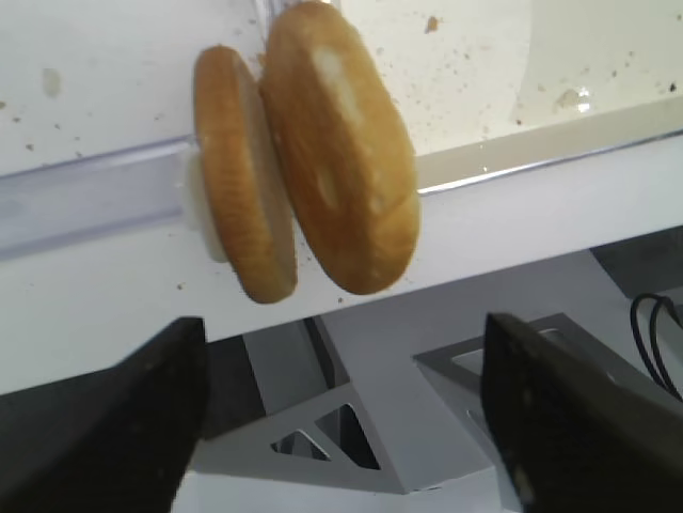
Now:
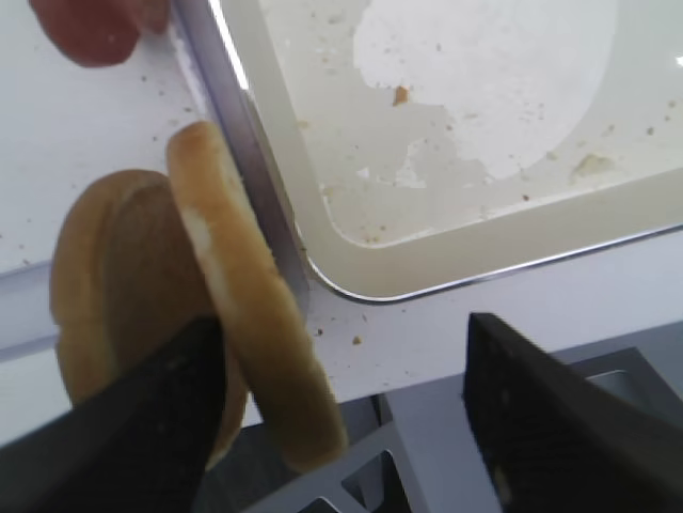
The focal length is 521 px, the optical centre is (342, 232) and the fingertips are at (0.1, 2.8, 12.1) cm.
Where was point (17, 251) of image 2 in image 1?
[73, 143]
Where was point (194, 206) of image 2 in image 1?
[328, 44]
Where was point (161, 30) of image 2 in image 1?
out of view
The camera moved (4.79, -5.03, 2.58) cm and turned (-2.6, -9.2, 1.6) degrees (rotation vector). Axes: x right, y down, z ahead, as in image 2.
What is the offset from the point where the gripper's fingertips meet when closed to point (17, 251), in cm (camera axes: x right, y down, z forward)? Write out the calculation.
Match in image 1: (73, 143)
Lens distortion: small
Without the rotation = (73, 143) rotated by (2.6, 9.2, -1.6) degrees = (167, 131)
Shift in x = 167 - 17 = 150 px
Pixels from centre = 167 - 342 = -175 px
Depth = (focal length * move right - pixels from centre * move ahead) / shift = (521 * 4.79 - (-175) * 2.58) / 150 = (2495.59 - (-451.5)) / 150 = 2947.09 / 150 = 19.6 cm
Right of the camera ≈ -12.0 cm
Down from the camera ≈ 0.7 cm
From the fingertips = (right, down, depth) - fingertips = (-12.0, 0.7, 19.6) - (0.1, 2.8, 12.1) = (-12.1, -2.1, 7.5) cm
Between the fingers? no
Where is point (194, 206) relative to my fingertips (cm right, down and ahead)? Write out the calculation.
Match in image 1: (328, 44)
Lens distortion: small
Without the rotation = (328, 44) rotated by (2.6, 9.2, -1.6) degrees = (407, 14)
Shift in x = 407 - 194 = 213 px
Pixels from centre = 407 - 342 = 65 px
Depth = (focal length * move right - pixels from centre * move ahead) / shift = (521 * 4.79 - 65 * 2.58) / 213 = (2495.59 - 167.7) / 213 = 2327.89 / 213 = 10.9 cm
Right of the camera = (x - centre x) * depth / focal length = (194 - 342) * 10.9 / 521 = -3.1 cm
Down from the camera = (y - centre y) * depth / focal length = (206 - 232) * 10.9 / 521 = -0.5 cm
From the fingertips = (right, down, depth) - fingertips = (-3.1, -0.5, 10.9) - (0.1, 2.8, 12.1) = (-3.2, -3.3, -1.2) cm
Between the fingers? no
